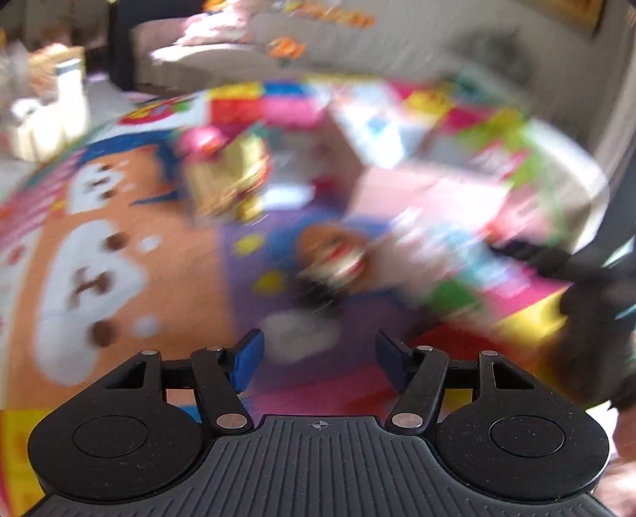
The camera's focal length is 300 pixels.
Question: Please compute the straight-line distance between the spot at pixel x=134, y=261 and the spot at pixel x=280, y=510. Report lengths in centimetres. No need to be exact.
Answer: 22 centimetres

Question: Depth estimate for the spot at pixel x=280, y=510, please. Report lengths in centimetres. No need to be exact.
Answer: 4 centimetres

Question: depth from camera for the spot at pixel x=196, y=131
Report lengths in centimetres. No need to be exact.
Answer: 30 centimetres

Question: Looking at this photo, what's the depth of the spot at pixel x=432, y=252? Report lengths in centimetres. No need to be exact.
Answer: 24 centimetres

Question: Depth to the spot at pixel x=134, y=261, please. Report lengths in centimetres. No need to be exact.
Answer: 20 centimetres

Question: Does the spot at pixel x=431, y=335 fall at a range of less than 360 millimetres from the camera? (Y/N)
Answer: Y

